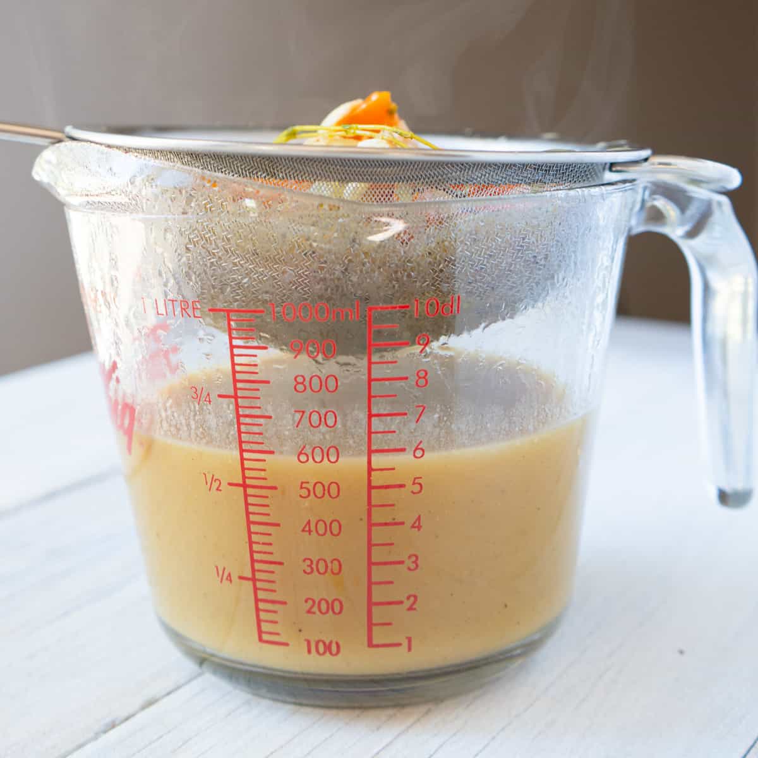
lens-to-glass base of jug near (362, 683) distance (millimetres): 379
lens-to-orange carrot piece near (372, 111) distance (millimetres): 428
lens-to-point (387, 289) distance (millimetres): 348
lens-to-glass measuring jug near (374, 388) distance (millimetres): 355
